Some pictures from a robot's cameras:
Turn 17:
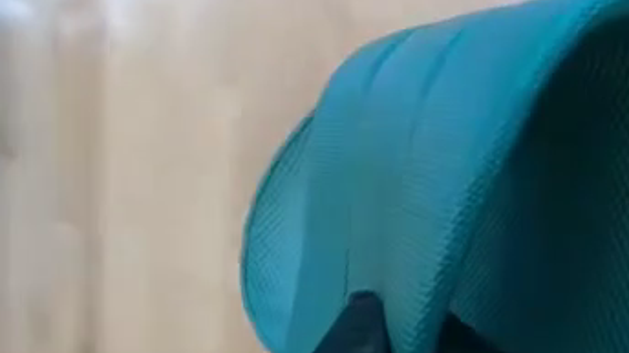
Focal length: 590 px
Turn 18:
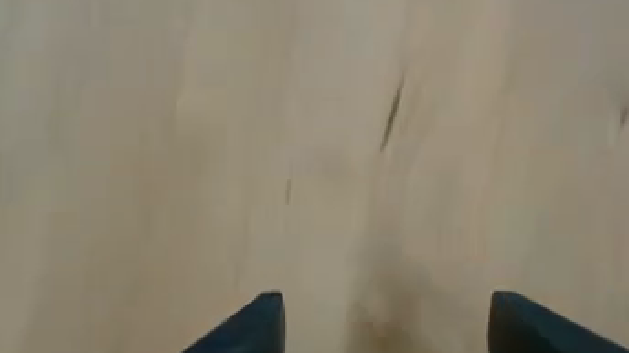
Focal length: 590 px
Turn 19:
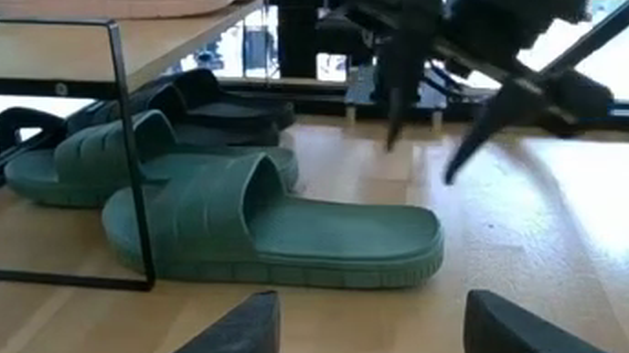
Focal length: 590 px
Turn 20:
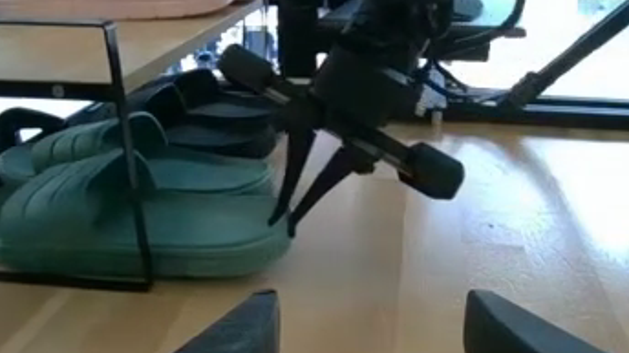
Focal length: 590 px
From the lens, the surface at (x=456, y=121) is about 74.5 centimeters away.
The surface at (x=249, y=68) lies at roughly 40.4 centimeters from the camera.
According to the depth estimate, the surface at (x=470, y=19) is 103.0 centimeters from the camera.
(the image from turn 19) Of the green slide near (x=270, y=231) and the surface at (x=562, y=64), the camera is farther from the surface at (x=562, y=64).
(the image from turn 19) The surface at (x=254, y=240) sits 41.2 centimeters from the camera.
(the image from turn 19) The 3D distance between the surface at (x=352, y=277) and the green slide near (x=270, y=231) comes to 7.2 centimeters.
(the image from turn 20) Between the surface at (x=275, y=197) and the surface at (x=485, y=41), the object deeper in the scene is the surface at (x=485, y=41).
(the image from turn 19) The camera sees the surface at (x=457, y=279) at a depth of 41.6 centimeters.
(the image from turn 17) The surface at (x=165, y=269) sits 26.1 centimeters from the camera.
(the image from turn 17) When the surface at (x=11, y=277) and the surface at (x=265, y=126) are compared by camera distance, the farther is the surface at (x=11, y=277).
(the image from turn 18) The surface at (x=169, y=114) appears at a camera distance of 26.0 centimeters.
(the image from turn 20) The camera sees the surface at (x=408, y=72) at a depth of 40.0 centimeters.
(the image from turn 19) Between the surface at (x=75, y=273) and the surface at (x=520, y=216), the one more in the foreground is the surface at (x=75, y=273).
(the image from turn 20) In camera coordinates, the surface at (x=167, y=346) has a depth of 35.0 centimeters.
